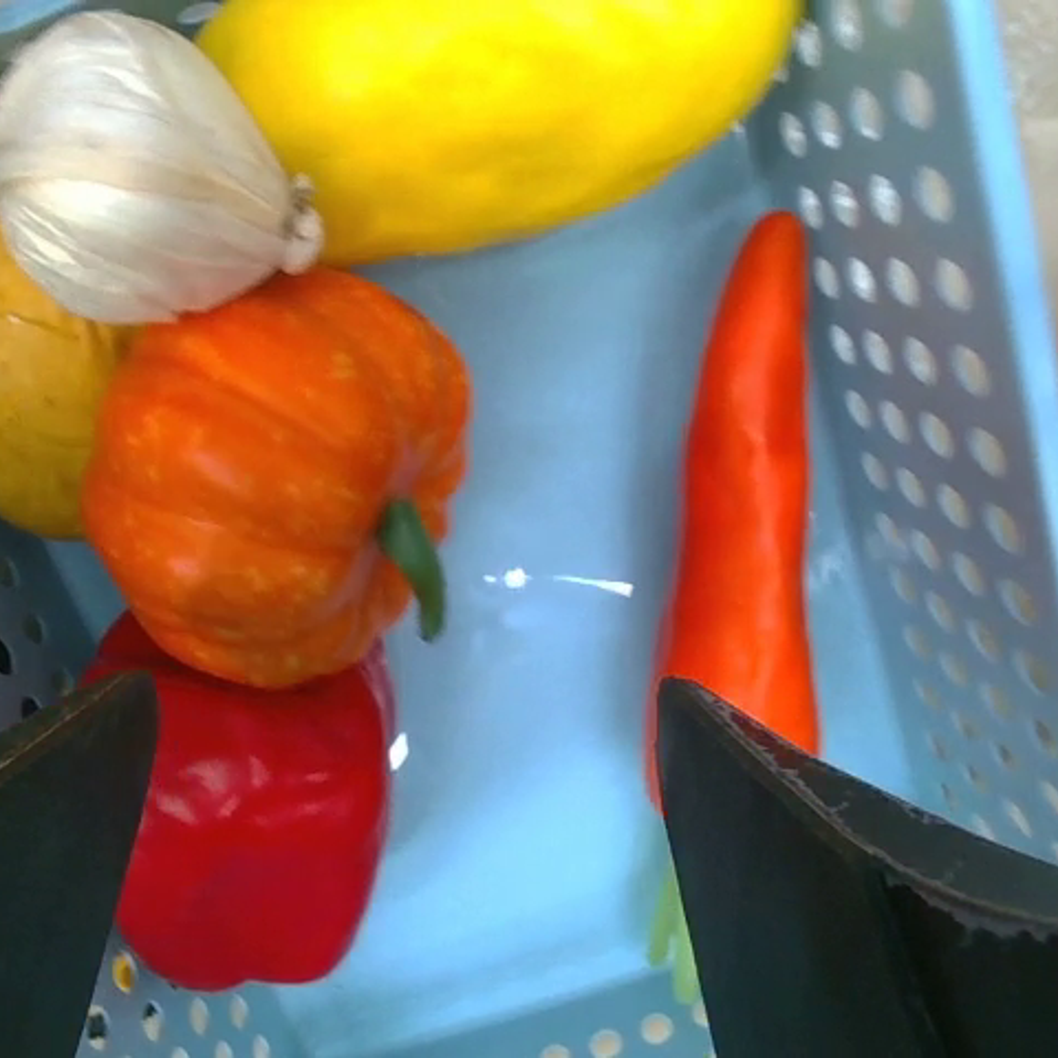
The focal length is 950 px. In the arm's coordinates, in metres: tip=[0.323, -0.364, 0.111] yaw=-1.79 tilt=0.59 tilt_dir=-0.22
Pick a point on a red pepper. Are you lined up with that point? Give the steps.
Red pepper: at (254, 869)
Where the gripper would land: (413, 614)
Error right in the picture ≈ -0.031 m
Error up in the picture ≈ -0.052 m
Picture right, in the arm's axes = (cos(yaw), sin(yaw)) = (cos(-1.79), sin(-1.79)) = (-0.217, -0.976)
Picture up, in the arm's axes = (-sin(yaw), cos(yaw)) = (0.976, -0.217)
Move = error right * picture right + error up * picture up = -0.031 * (-0.217, -0.976) + (-0.052) * (0.976, -0.217) = (-0.044, 0.042) m
New position = tip + move = (0.323, -0.364) + (-0.044, 0.042) = (0.279, -0.322) m
Distance to move = sqrt((-0.044)^2 + 0.042^2) = 0.061 m
Lined up (within 0.02 m)? 0.061 >= 0.02, so no
